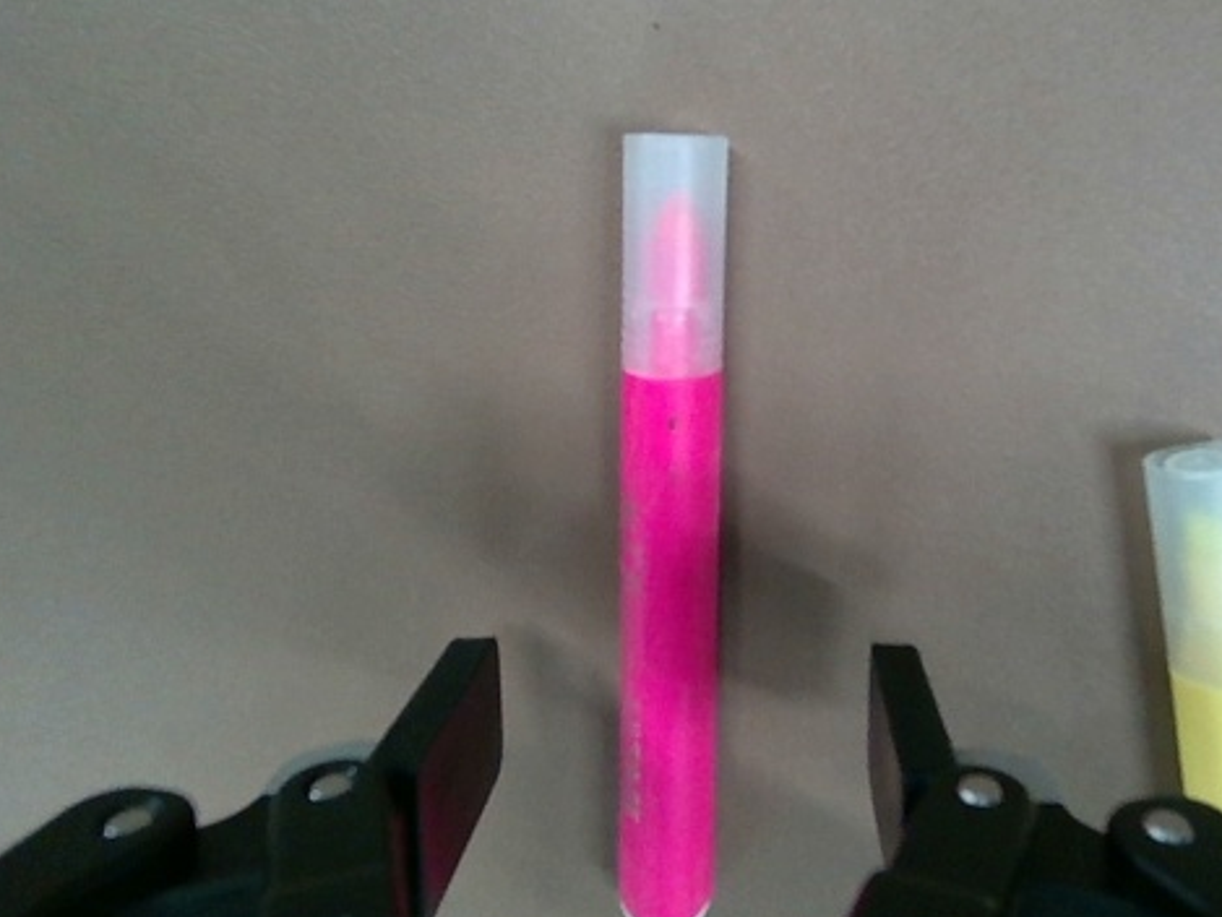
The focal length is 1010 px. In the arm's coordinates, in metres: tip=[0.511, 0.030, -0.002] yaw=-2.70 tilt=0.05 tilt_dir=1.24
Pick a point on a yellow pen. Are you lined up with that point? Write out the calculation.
Yellow pen: pixel (1218, 639)
Spot straight below the gripper: (690, 696)
Offset right in the picture ≈ 0.081 m
Offset up in the picture ≈ 0.013 m
Picture right, in the arm's axes = (cos(yaw), sin(yaw)) = (cos(-2.70), sin(-2.70)) = (-0.904, -0.427)
Picture up, in the arm's axes = (-sin(yaw), cos(yaw)) = (0.427, -0.904)
Move = offset right × picture right + offset up × picture up = 0.081 × (-0.904, -0.427) + 0.013 × (0.427, -0.904) = (-0.068, -0.046) m
Target = tip + move = (0.511, 0.030) + (-0.068, -0.046) = (0.443, -0.016) m
Length of the move = √((-0.068)² + (-0.046)²) = 0.082 m
Lined up (within 0.02 m)? 0.082 ≥ 0.02, so no
